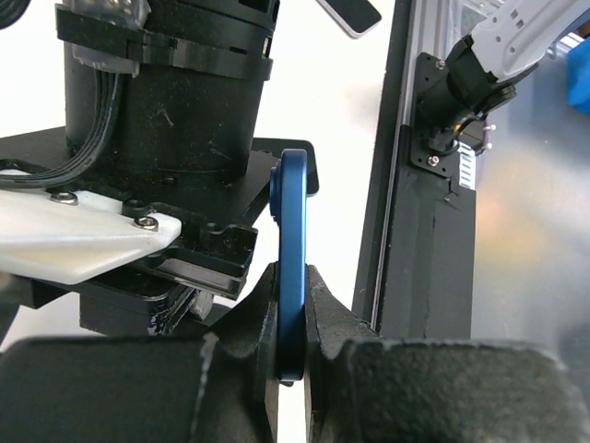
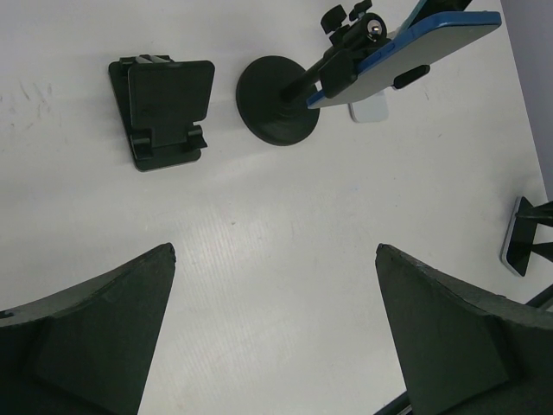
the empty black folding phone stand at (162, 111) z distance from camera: 291 millimetres
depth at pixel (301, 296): 423 millimetres
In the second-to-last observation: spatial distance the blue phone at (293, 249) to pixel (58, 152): 71 millimetres
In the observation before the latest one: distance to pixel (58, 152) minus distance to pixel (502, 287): -397 millimetres
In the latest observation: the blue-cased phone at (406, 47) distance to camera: 209 millimetres
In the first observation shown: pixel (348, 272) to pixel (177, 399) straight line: 400 millimetres
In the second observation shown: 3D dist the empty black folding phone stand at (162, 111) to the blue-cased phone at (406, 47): 198 millimetres
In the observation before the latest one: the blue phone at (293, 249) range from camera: 103 millimetres
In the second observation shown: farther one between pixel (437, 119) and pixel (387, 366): Pixel (437, 119)
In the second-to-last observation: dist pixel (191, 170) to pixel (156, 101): 20 millimetres
